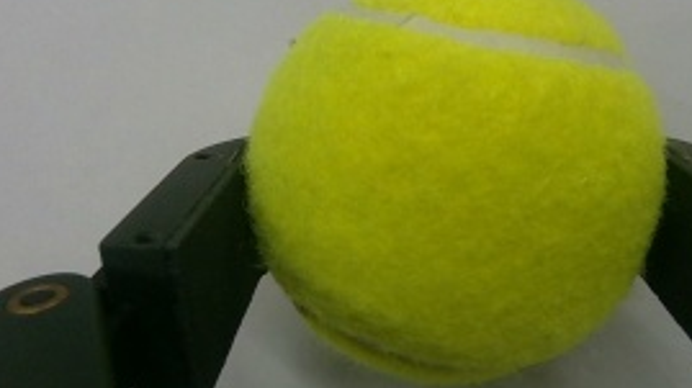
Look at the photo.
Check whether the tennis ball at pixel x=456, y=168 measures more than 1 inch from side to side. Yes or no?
Yes
